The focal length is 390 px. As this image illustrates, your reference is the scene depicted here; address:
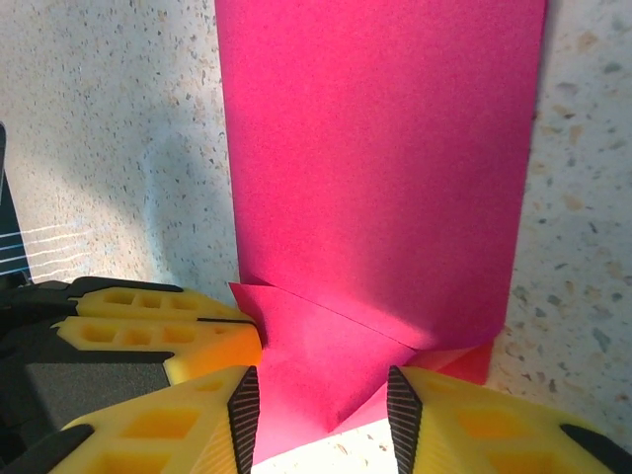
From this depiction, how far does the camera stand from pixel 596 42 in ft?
0.200

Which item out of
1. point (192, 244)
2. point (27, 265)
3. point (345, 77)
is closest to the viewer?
point (345, 77)

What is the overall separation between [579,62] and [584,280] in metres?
0.038

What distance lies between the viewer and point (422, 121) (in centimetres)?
8.4

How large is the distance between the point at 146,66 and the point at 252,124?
0.076 m

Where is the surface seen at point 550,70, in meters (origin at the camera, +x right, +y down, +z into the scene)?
(0.040, -0.029, 0.066)

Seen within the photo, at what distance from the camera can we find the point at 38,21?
9.88 inches

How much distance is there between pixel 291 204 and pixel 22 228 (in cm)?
51.7

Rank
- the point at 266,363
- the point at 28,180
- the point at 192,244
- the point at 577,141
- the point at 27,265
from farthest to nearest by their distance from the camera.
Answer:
the point at 27,265, the point at 28,180, the point at 192,244, the point at 266,363, the point at 577,141

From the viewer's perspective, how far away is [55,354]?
104mm

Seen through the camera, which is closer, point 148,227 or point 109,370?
point 109,370

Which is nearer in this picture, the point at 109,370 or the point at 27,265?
the point at 109,370

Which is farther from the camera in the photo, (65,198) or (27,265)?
(27,265)

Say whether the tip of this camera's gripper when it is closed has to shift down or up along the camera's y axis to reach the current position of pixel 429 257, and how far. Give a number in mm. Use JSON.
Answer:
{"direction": "up", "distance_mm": 31}

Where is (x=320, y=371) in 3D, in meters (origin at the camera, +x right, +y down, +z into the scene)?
(0.001, 0.043, 0.128)

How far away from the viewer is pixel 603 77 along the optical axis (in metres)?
0.061

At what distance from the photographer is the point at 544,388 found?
0.260 ft

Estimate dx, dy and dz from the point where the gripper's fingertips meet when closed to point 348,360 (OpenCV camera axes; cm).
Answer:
(0.8, 0.2, 2.5)

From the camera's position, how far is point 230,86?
127 millimetres

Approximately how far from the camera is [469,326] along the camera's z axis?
0.087 meters

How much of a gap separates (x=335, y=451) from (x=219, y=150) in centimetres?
11.5

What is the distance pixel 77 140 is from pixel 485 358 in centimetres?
27.2

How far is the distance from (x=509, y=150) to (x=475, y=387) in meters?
0.046

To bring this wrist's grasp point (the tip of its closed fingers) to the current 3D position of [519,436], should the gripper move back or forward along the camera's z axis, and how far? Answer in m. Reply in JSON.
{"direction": "back", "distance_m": 0.035}

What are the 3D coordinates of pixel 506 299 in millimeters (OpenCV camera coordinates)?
(40, 12, 81)

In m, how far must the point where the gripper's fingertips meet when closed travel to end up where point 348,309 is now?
0.026

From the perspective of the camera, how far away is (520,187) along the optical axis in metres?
0.074
